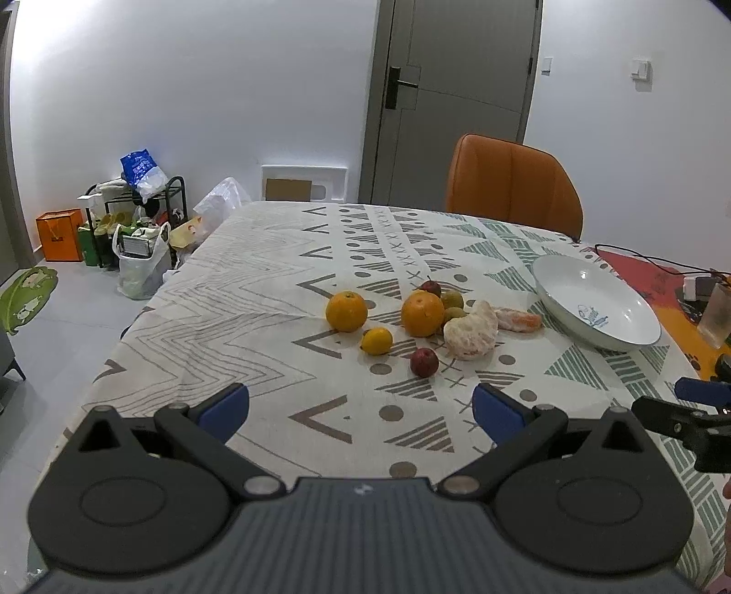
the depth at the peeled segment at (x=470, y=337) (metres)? Around 0.298 metres.
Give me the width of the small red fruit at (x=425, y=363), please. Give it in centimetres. Just about 2.4 centimetres.
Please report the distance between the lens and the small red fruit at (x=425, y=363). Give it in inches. 11.0 inches or so.
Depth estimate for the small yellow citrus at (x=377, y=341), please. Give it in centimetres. I'd estimate 29.5 centimetres.
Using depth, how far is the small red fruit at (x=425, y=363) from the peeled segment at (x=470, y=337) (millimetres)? Straight line: 54 millimetres.
